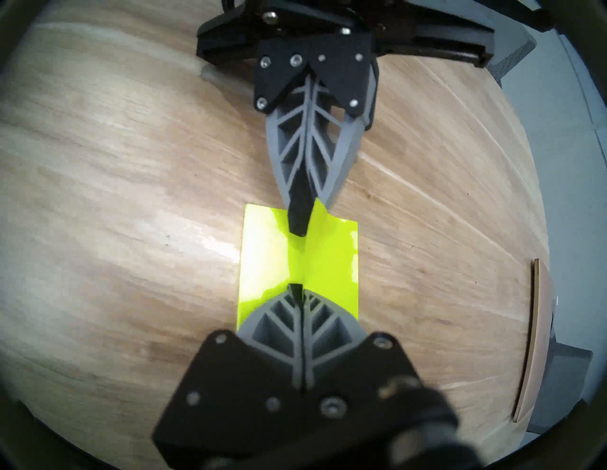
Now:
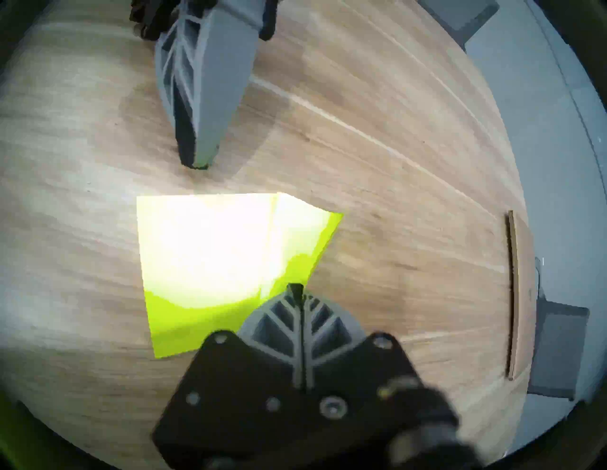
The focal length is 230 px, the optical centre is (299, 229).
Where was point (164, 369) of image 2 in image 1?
hidden
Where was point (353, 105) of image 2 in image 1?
[408, 158]
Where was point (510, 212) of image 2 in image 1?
[536, 261]
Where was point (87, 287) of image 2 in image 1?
[159, 340]
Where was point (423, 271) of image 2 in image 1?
[456, 325]
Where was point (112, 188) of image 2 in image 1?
[190, 243]
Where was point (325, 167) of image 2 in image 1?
[381, 224]
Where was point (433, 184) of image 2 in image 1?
[472, 237]
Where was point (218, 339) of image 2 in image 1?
on the gripper
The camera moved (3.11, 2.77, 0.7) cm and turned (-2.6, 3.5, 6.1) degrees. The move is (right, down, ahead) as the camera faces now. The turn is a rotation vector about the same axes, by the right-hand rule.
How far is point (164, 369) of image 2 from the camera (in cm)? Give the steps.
In image 1: hidden, so can't triangulate
Depth ≈ 9.9 cm
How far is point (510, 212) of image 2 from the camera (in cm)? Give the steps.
In image 1: (536, 261)
Lens distortion: too large to triangulate
Depth ≈ 36.3 cm
